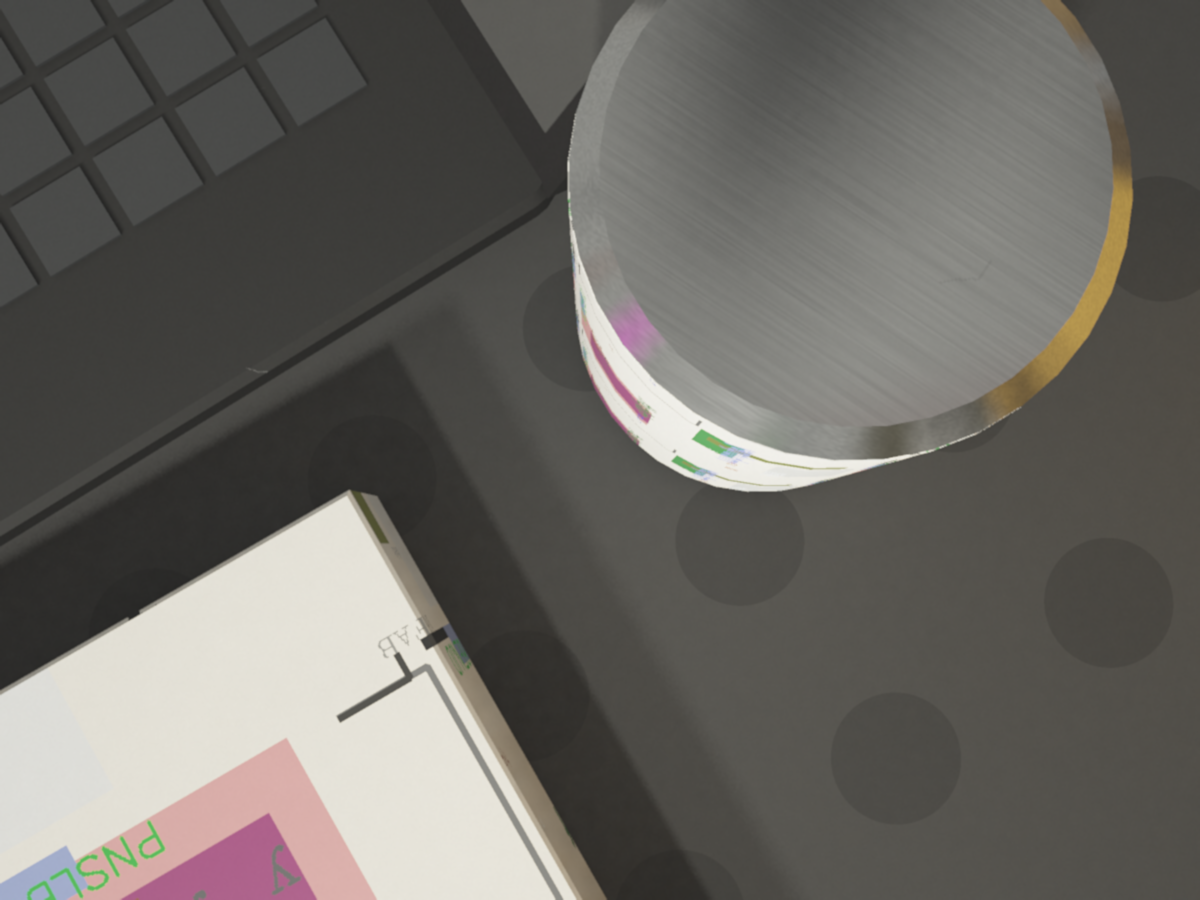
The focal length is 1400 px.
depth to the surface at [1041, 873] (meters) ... 0.28
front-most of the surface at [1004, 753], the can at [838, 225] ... can at [838, 225]
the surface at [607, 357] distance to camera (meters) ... 0.21
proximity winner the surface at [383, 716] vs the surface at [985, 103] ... surface at [985, 103]
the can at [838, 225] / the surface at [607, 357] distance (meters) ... 0.05
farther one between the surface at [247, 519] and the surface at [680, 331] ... surface at [247, 519]
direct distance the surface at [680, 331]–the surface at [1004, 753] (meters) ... 0.15
